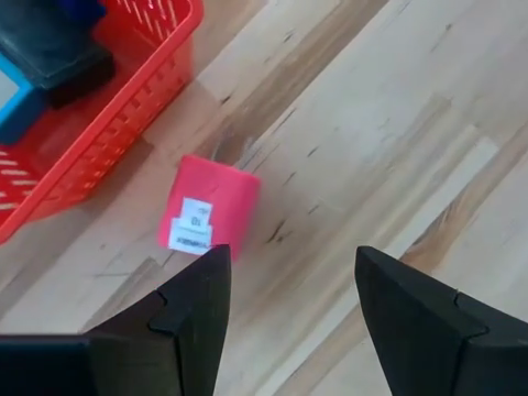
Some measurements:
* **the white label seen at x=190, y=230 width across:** 0.015 m.
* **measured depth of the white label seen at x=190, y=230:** 0.134 m.
